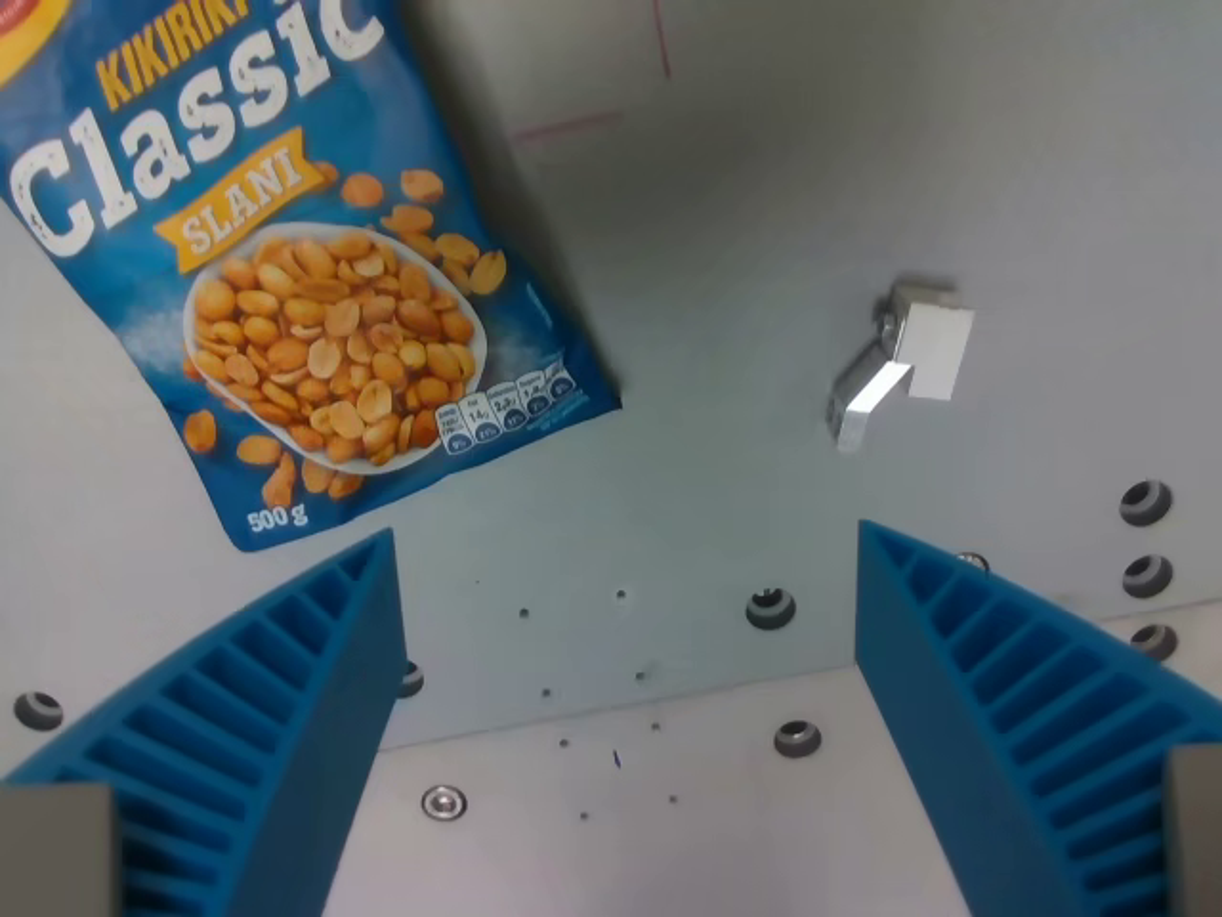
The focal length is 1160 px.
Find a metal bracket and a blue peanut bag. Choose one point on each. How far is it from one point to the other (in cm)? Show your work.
Metal bracket: pixel (919, 348), depth ≈ 36.0 cm
Blue peanut bag: pixel (235, 170), depth ≈ 31.4 cm
Difference in the image plane ≈ 20.0 cm
Depth difference = 36.0 − 31.4 = 4.6 cm
Total distance = √(difference in the image plane² + depth difference²) = √(20.0² + 4.6²) = 20.5 cm
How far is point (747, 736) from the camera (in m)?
0.455
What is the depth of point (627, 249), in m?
0.360
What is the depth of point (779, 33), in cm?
33.2
